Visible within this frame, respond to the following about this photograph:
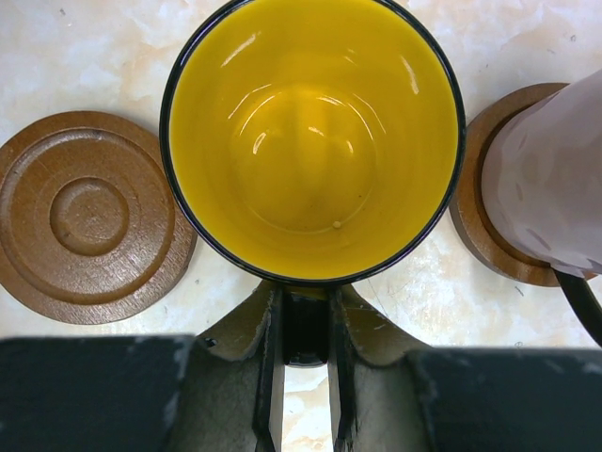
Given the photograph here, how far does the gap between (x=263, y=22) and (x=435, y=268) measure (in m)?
0.153

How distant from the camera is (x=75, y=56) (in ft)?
0.637

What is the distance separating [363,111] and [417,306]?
11.7 centimetres

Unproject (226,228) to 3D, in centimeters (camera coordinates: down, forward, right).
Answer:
(0.1, 11.5, -2.5)

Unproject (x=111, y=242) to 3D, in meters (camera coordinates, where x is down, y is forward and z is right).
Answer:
(0.008, 0.191, -0.102)

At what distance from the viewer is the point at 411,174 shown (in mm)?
124

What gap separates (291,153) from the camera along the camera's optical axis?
0.478 ft

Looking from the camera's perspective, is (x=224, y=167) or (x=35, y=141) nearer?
(x=224, y=167)

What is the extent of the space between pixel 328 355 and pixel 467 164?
0.434 feet

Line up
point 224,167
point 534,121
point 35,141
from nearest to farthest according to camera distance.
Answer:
point 224,167 < point 534,121 < point 35,141

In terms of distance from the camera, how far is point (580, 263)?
0.147 m

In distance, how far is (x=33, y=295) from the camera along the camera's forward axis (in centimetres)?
18.5

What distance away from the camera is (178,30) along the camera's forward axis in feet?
0.643

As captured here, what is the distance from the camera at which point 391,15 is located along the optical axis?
103 mm

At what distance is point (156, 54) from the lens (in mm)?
196

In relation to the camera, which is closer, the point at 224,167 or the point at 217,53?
the point at 217,53

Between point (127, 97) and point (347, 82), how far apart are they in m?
0.129
